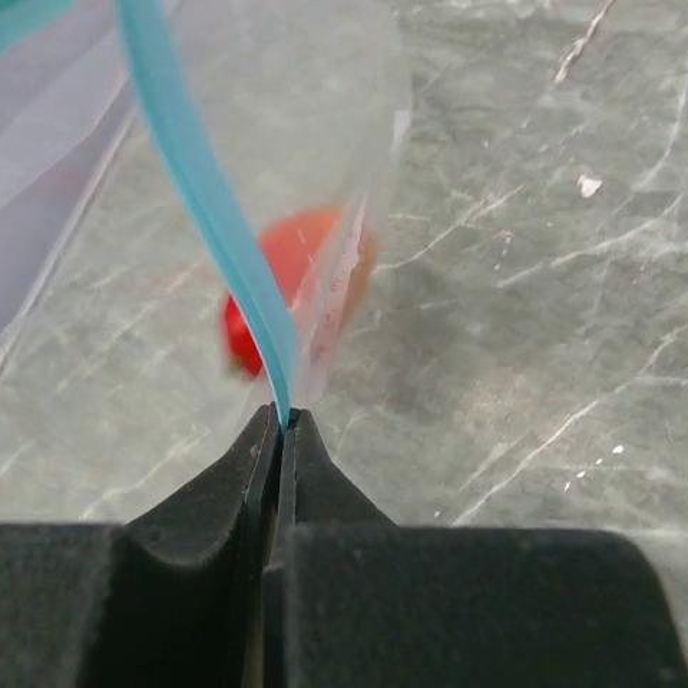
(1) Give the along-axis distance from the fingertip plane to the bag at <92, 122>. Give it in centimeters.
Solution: Around 38.3 cm
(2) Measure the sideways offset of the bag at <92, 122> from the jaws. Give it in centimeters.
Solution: Left by 17.3 cm
